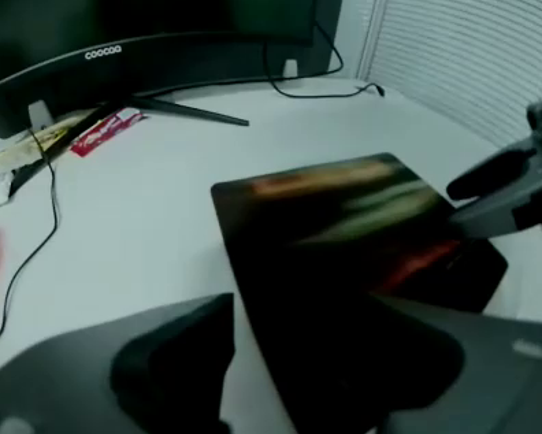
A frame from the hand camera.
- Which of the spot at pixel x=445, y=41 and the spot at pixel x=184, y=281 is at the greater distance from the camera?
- It would be the spot at pixel x=445, y=41.
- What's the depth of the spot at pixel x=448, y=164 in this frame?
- I'd say 255 millimeters.
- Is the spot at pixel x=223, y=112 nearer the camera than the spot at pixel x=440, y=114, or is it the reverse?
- The nearer one is the spot at pixel x=223, y=112.
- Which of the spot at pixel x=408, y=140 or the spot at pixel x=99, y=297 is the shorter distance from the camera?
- Should be the spot at pixel x=99, y=297.
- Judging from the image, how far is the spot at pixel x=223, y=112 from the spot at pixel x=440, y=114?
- About 608 millimeters.
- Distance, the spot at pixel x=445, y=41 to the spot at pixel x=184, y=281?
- They're about 787 millimeters apart.
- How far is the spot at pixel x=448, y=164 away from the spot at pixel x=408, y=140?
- Just about 78 millimeters.
